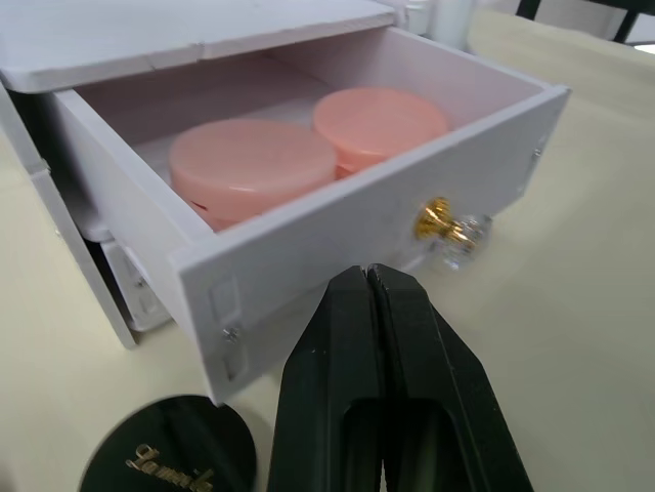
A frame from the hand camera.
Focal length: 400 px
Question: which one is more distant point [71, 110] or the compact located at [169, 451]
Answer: compact located at [169, 451]

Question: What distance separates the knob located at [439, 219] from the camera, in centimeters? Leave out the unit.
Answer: 11.2

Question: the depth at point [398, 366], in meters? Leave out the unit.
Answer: 0.061

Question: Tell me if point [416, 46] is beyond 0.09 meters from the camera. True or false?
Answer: true

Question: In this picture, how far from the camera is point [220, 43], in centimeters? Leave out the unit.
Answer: 13.5

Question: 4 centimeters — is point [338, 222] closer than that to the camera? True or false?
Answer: false

